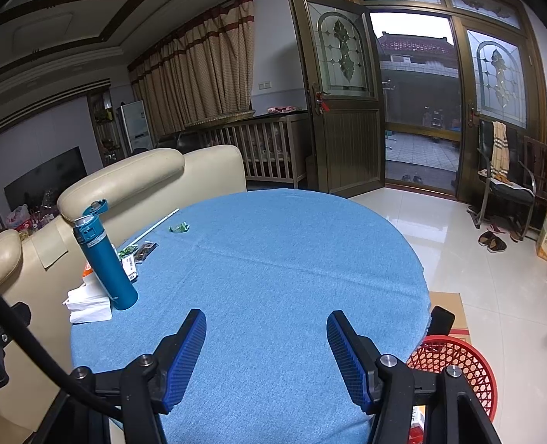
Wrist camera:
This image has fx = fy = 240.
distance from the cream sofa located at (124,186) to the white straw located at (161,221) is roughly 189 mm
Between the cream sofa located at (124,186) and the blue cloth located at (280,279), the greater distance from the camera belongs to the cream sofa.
The estimated depth of the white straw located at (161,221) from the camera is 793 mm.
